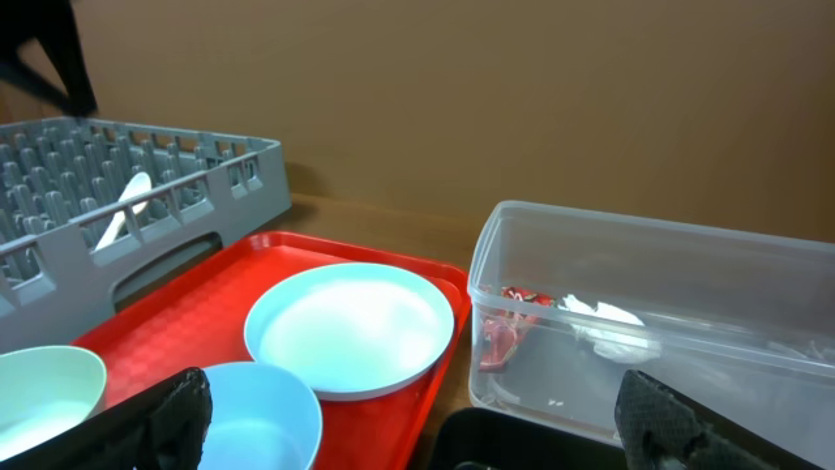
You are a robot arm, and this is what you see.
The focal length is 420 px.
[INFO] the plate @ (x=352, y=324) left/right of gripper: left
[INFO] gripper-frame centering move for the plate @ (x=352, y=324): 0.059 m left, then 0.172 m down
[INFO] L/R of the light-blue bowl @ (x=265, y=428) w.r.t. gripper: left
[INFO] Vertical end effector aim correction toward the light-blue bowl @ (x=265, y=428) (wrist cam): down
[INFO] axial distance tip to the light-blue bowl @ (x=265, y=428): 0.132 m
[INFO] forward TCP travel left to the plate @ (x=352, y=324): 0.256 m
